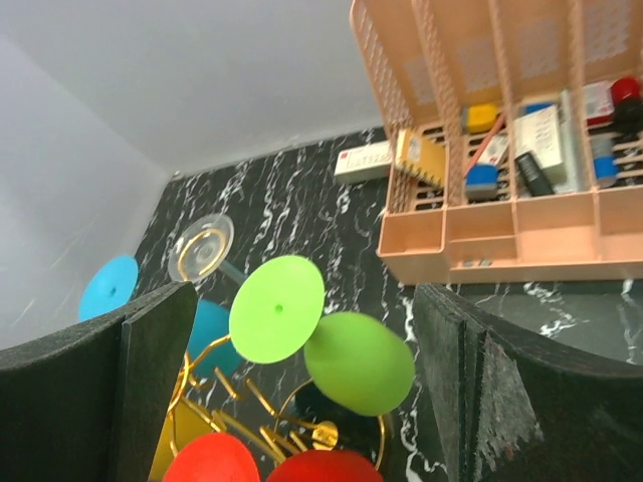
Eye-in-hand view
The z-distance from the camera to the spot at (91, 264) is 90.3 cm.
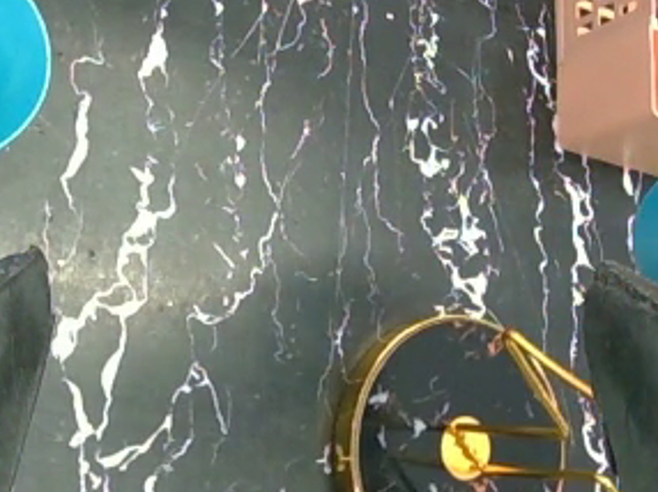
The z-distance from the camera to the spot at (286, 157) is 52.9 cm.
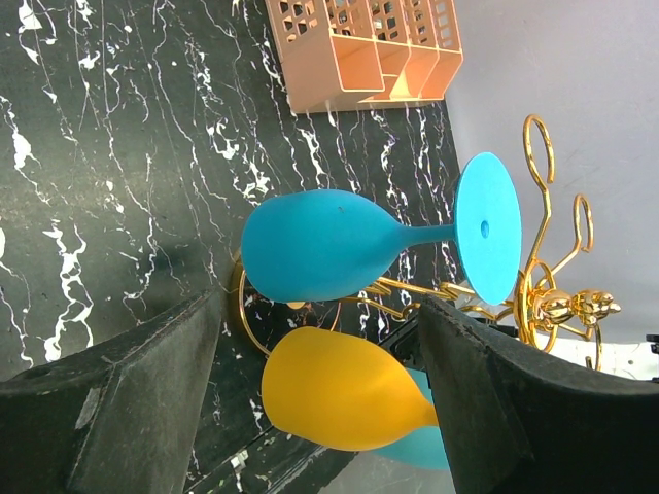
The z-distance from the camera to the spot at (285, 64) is 50.1 cm.
